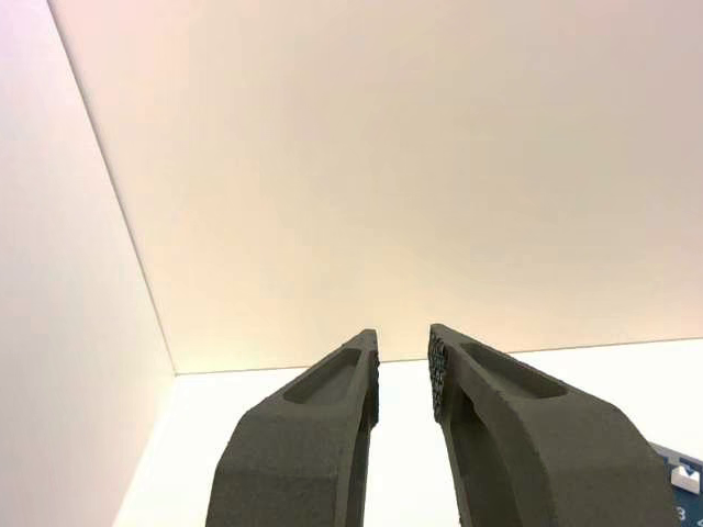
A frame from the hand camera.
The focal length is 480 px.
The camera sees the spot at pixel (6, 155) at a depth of thirty-nine centimetres.
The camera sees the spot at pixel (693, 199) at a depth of fifty-two centimetres.
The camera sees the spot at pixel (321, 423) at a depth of eight centimetres.
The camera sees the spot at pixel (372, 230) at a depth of fifty-five centimetres.
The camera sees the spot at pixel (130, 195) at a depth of fifty-four centimetres.
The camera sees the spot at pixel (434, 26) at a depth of forty-four centimetres.
